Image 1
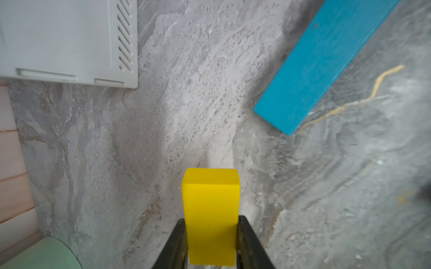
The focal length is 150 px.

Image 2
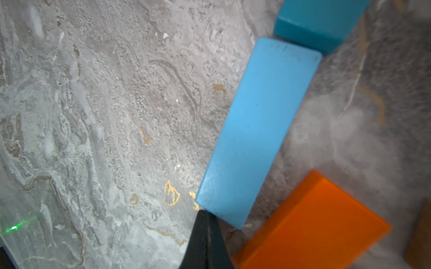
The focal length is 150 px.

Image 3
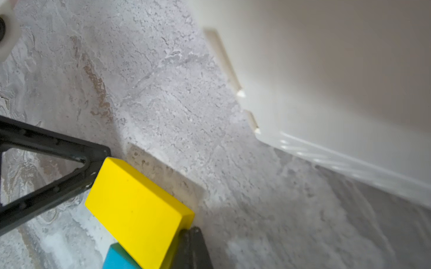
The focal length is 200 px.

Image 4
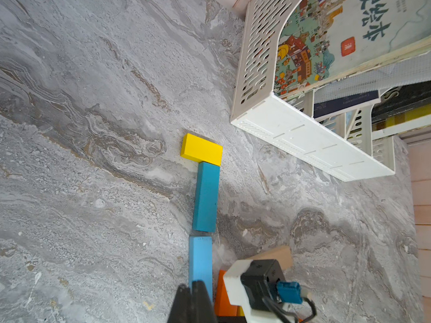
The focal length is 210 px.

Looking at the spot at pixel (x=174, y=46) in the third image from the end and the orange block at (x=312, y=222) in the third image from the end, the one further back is the spot at pixel (x=174, y=46) in the third image from the end.
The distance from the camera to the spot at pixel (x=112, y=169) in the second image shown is 12.1 centimeters.
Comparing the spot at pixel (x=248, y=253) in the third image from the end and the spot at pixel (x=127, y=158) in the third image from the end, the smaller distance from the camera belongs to the spot at pixel (x=248, y=253) in the third image from the end.
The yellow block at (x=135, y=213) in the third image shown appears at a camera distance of 9.5 centimeters.
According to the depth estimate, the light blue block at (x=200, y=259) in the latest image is 25.9 centimeters from the camera.
